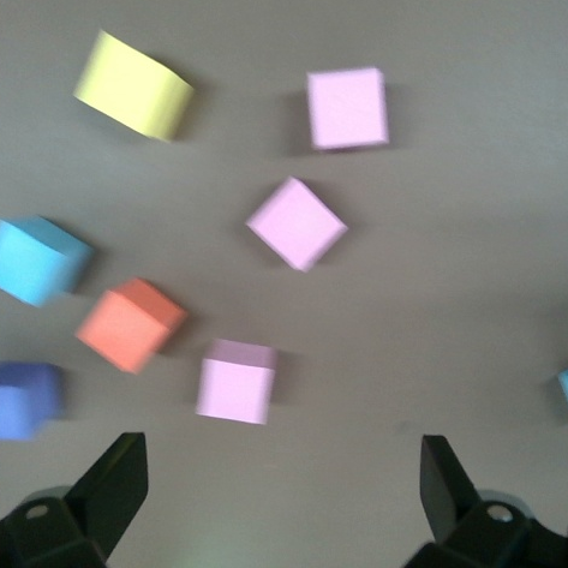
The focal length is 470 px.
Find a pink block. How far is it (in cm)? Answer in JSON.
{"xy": [347, 99], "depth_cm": 40.0}
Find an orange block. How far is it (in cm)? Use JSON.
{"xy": [133, 318], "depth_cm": 44.3}
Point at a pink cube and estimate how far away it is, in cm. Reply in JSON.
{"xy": [238, 370], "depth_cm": 45.6}
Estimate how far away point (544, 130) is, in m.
0.465
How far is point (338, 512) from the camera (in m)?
0.565
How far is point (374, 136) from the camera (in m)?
0.407
